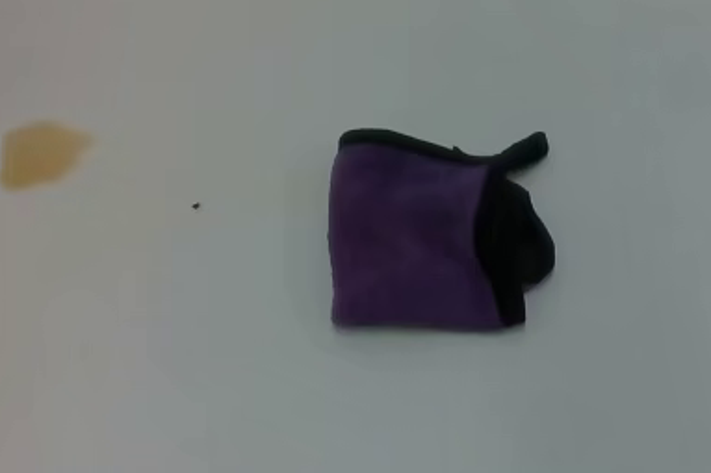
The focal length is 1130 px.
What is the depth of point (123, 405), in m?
0.530
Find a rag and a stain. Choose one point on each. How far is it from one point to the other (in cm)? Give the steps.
Rag: pixel (427, 234), depth ~ 56.9 cm
Stain: pixel (41, 154), depth ~ 60.7 cm
Difference across the image ~ 21.2 cm
Depth difference = 60.7 - 56.9 = 3.8 cm
Total distance = sqrt(difference across the image**2 + depth difference**2) = sqrt(21.2**2 + 3.8**2) = 21.5 cm
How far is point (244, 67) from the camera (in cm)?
64.6
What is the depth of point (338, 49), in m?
0.657
